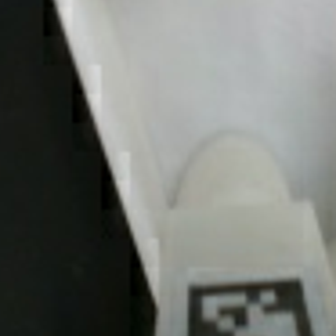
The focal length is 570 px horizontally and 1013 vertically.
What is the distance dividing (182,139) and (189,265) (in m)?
0.060

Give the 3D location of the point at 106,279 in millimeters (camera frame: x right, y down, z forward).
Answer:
(-17, 17, 157)

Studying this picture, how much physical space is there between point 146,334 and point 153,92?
3.9cm

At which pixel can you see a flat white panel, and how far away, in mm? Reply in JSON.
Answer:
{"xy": [247, 34], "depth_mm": 144}

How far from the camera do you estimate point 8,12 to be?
0.482 ft

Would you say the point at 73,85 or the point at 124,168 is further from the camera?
the point at 73,85

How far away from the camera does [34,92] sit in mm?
150

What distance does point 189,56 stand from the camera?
14.6 centimetres

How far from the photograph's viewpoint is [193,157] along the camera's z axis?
15.0 centimetres

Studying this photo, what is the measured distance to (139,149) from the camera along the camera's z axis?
136mm

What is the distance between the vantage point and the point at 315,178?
15.0cm

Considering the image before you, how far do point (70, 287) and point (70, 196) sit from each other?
15 millimetres

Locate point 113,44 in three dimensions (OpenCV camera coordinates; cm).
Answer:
(-1.3, -1.7, 14.2)

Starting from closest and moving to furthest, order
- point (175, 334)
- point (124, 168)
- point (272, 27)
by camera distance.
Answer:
point (175, 334)
point (124, 168)
point (272, 27)

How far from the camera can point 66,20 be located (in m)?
0.119

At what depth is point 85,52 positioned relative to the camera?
12.0cm

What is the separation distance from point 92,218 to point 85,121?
15mm

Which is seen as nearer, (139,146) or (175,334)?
(175,334)
